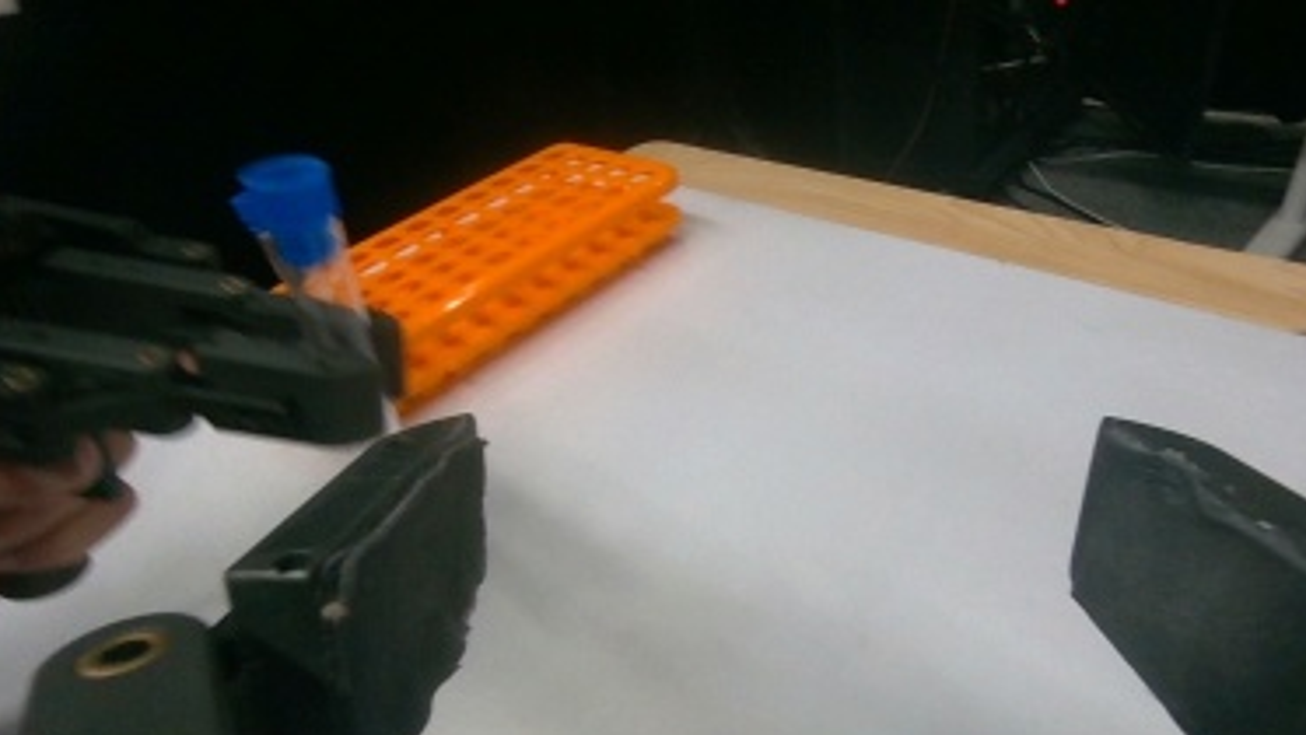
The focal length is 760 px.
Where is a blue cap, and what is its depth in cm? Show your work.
Pixel: (288, 208)
Edges: (274, 160), (301, 269)
Span in the image = √((301 − 274)² + (269 − 160)²) = 112 px
Actual span ≈ 2.3 cm
Depth = focal length × actual span ÷ span in the image = 760 × 2.3 ÷ 112 = 15.6 cm
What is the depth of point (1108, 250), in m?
0.447
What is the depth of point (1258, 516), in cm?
7.0
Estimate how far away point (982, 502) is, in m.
0.295
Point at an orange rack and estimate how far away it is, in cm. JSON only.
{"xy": [498, 253], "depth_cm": 43.0}
